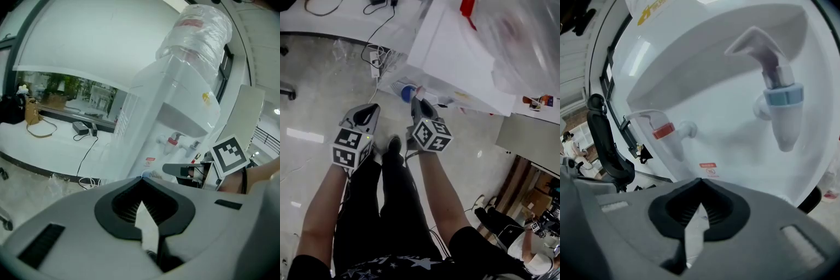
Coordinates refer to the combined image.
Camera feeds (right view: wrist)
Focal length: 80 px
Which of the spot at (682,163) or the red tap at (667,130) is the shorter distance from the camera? The red tap at (667,130).
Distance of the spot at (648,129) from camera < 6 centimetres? No.
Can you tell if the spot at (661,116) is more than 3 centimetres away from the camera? Yes.
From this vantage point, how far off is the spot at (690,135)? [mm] 124 millimetres.
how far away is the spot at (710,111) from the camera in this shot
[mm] 98 millimetres.
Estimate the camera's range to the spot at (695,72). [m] 0.076 metres.
